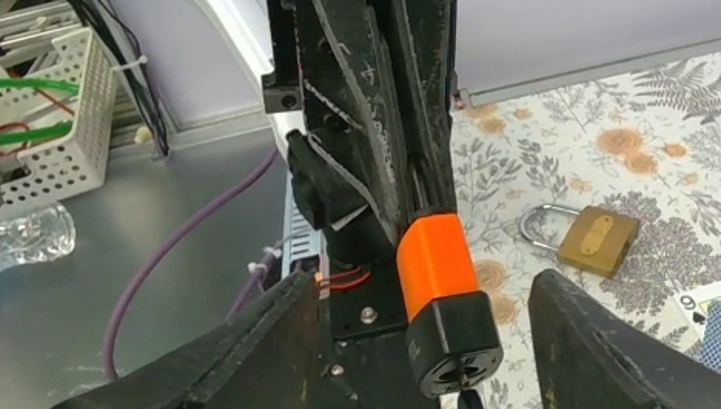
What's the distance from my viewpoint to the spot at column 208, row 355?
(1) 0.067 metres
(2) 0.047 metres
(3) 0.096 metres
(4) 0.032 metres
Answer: 3
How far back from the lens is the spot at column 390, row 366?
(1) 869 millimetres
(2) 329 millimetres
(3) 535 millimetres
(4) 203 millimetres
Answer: 3
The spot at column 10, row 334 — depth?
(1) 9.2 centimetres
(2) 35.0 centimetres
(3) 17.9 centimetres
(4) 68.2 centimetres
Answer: 4
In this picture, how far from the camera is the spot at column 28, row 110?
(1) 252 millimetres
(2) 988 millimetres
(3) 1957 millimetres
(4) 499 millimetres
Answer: 2
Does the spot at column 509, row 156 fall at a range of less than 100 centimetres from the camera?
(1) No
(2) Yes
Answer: 2
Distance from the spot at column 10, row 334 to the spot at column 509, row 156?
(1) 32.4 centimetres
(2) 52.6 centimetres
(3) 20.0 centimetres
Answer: 2
